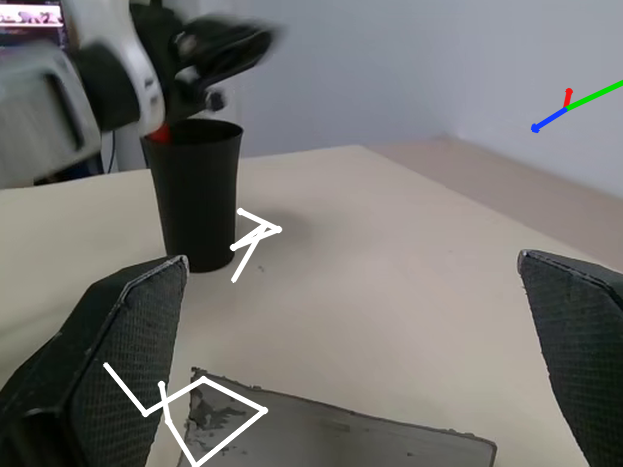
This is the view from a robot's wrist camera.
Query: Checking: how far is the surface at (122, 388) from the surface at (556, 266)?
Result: roughly 7.8 cm
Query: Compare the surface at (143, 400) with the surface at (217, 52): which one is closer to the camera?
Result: the surface at (143, 400)
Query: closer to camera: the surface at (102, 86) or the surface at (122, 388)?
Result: the surface at (122, 388)
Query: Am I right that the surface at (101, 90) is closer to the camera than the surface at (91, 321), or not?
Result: no
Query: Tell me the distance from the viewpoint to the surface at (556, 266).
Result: roughly 8.8 cm
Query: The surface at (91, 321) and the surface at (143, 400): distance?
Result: roughly 1.8 cm
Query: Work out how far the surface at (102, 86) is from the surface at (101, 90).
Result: roughly 0.2 cm
